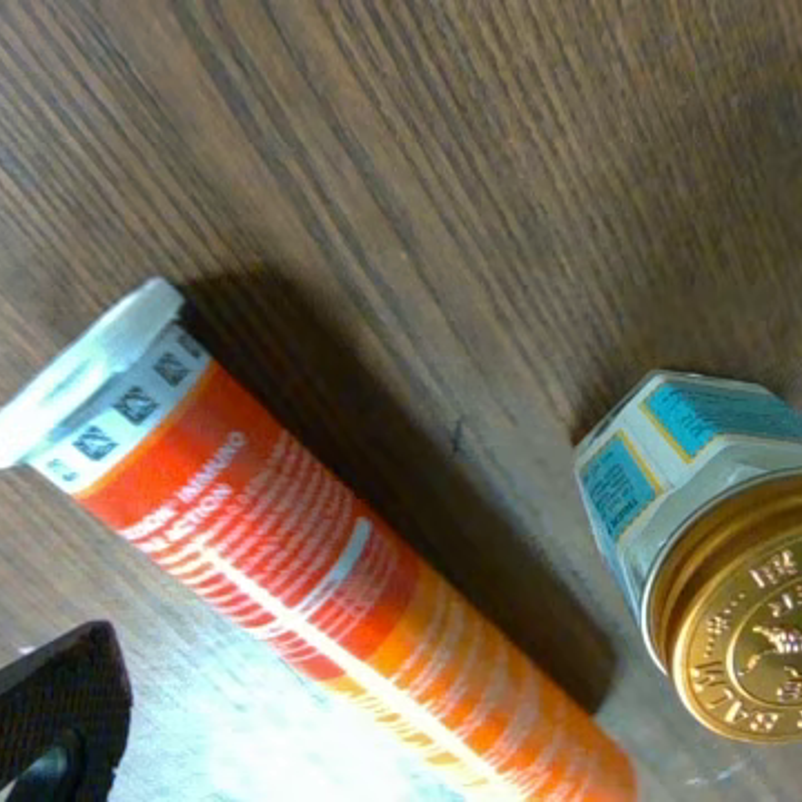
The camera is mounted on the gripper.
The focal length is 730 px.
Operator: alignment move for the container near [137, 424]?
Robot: About 46 mm to the left and 27 mm up.
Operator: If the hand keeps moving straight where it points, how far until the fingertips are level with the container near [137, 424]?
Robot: Around 15 mm to go.
